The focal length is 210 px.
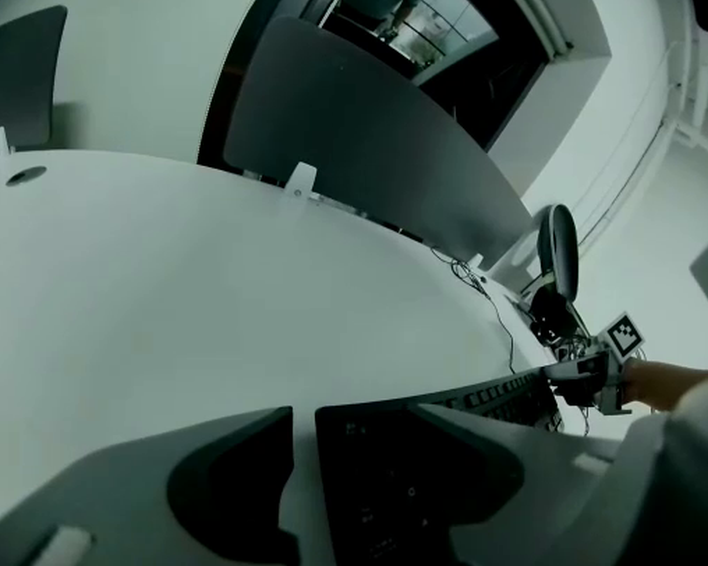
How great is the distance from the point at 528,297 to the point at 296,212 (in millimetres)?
1230

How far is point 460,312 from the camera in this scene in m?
0.338

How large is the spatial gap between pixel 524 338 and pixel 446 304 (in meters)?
0.353

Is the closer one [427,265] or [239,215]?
[239,215]

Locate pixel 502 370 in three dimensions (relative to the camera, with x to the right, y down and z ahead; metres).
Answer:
(0.232, 0.130, 0.270)

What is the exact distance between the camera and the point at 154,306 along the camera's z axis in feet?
0.351

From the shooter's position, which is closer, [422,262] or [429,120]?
[429,120]

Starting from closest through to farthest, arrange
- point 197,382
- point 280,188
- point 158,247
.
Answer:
1. point 197,382
2. point 158,247
3. point 280,188

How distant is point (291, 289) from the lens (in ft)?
0.603

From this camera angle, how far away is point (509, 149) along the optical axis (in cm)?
62.2

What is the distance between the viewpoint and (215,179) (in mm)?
276

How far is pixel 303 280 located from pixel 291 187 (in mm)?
220

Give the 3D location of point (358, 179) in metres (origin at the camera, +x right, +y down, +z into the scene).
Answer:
(0.009, -0.192, 0.371)

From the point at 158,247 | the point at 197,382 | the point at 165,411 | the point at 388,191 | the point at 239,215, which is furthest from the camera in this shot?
the point at 388,191

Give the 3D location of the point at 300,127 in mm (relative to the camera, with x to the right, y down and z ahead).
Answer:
(-80, -241, 283)

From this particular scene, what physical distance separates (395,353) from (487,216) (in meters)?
0.513

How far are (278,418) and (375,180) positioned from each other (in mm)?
405

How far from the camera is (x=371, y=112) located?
11.43 inches

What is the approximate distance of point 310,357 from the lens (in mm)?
141

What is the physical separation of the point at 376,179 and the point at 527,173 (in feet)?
1.977

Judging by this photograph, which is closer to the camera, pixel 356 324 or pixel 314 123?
pixel 356 324

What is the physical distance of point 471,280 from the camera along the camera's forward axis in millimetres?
543

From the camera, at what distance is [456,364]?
0.220 meters
